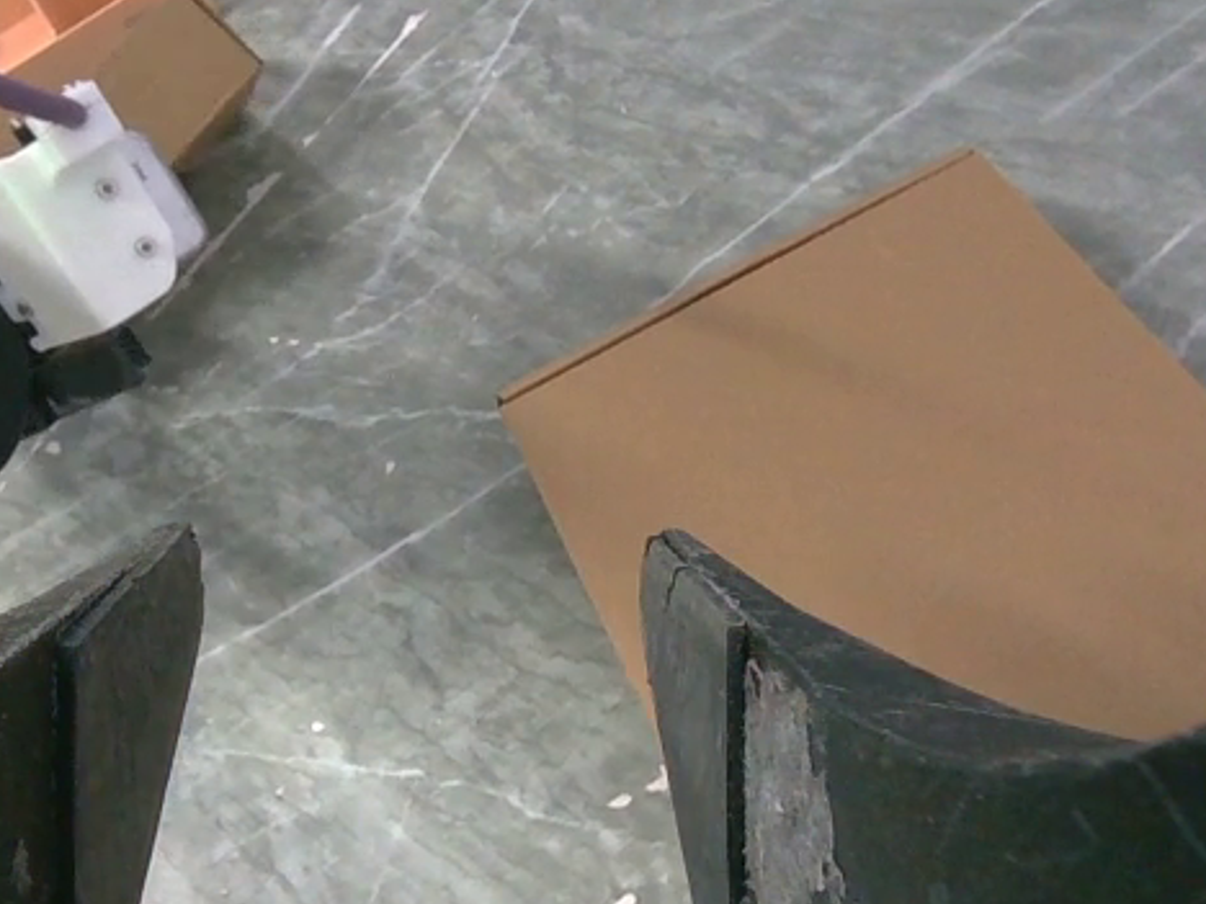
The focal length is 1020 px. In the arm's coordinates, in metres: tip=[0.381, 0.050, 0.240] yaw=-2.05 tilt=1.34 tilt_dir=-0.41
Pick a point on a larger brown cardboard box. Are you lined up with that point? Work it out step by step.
Larger brown cardboard box: pixel (913, 418)
Going straight down, the gripper lands at: (654, 751)
Error right in the image ≈ 0.094 m
Error up in the image ≈ 0.084 m
Image right, in the arm's axes = (cos(yaw), sin(yaw)) = (cos(-2.05), sin(-2.05)) = (-0.461, -0.887)
Image up, in the arm's axes = (-sin(yaw), cos(yaw)) = (0.887, -0.461)
Move = error right × image right + error up × image up = 0.094 × (-0.461, -0.887) + 0.084 × (0.887, -0.461) = (0.031, -0.122) m
Goal = tip + move = (0.381, 0.050) + (0.031, -0.122) = (0.412, -0.072) m
Length of the move = √(0.031² + (-0.122)²) = 0.126 m
Lined up (within 0.02 m)? 0.126 ≥ 0.02, so no
